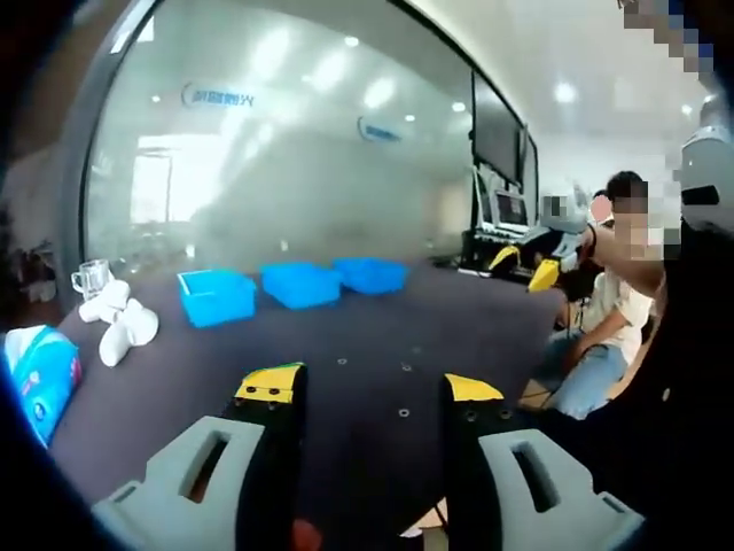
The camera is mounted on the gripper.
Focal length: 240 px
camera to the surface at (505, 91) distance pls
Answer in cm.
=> 164.4 cm
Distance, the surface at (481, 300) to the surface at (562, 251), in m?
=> 0.267 m
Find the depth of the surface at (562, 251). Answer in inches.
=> 10.0 in
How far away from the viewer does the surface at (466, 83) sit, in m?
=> 1.244 m
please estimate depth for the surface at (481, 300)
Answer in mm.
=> 504 mm
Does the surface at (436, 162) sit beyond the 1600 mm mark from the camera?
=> no
